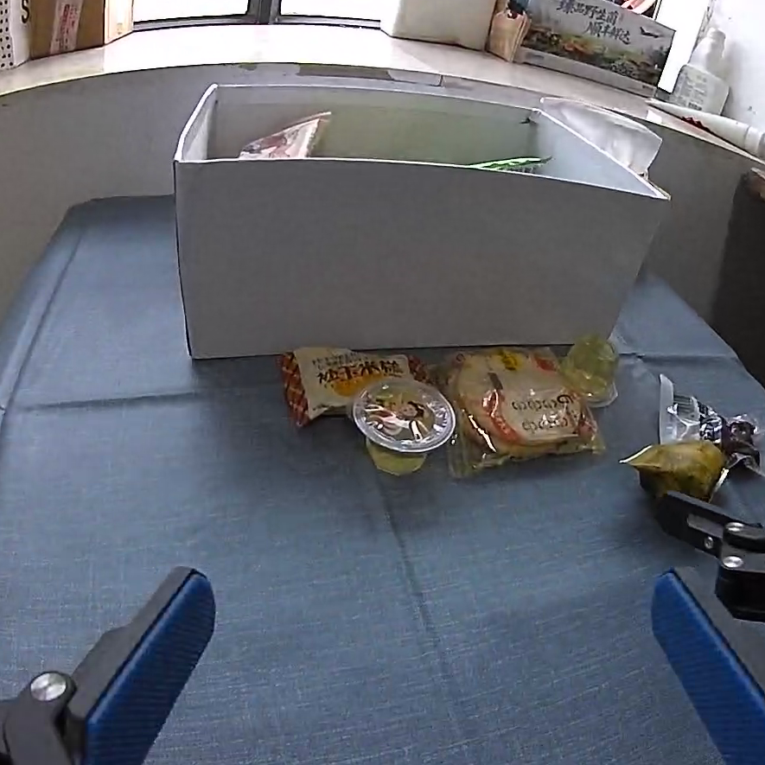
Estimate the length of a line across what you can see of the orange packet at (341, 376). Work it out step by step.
Actual span ≈ 7.3 cm
Edge pixels: (284, 392), (408, 358)
Span in the image = √((408 − 284)² + (392 − 358)²) = 129 px
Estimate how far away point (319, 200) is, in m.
0.241
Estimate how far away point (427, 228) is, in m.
0.269
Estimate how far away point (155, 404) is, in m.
0.257
